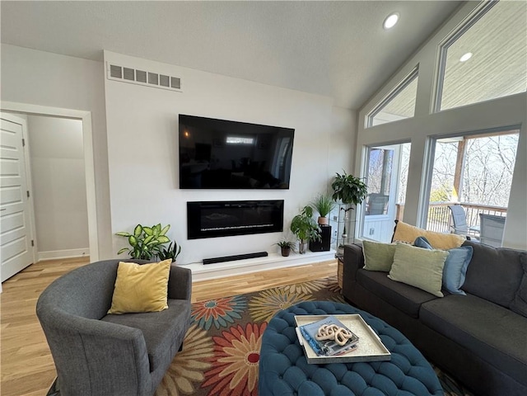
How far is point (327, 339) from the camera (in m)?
1.30
